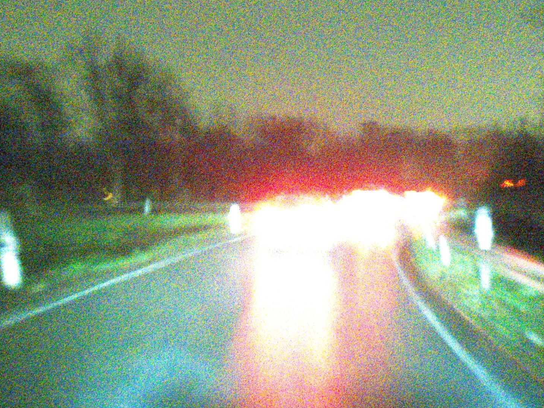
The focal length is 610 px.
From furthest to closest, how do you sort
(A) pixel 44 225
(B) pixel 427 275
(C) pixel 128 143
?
(C) pixel 128 143
(A) pixel 44 225
(B) pixel 427 275

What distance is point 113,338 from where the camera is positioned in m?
6.48

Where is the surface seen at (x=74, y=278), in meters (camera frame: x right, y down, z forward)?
(-3.52, 1.26, 11.07)

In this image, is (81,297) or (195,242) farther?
(195,242)

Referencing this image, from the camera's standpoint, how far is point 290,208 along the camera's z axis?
557 inches

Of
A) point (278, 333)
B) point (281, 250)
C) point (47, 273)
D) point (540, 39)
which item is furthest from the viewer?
point (281, 250)

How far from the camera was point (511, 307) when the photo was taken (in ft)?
26.0

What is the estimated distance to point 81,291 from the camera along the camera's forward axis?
966cm

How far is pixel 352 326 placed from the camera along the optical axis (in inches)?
283

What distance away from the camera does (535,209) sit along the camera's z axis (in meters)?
13.9

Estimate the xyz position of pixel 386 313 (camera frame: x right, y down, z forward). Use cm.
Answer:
(150, 138, 799)

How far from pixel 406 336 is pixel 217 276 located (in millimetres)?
5081

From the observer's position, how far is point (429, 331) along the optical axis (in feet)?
23.3

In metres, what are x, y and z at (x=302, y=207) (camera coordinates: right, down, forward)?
(0.71, 0.06, 14.24)

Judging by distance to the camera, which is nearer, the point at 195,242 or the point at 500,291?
the point at 500,291

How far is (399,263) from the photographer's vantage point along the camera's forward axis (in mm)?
14198

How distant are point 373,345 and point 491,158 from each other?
2103 cm

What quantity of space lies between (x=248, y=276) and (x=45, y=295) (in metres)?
3.56

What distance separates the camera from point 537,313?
732 cm

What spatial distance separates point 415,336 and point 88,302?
4.47 metres

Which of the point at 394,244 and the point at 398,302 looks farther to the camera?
the point at 394,244

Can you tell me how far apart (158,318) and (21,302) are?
2253 millimetres

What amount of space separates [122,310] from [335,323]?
279 cm
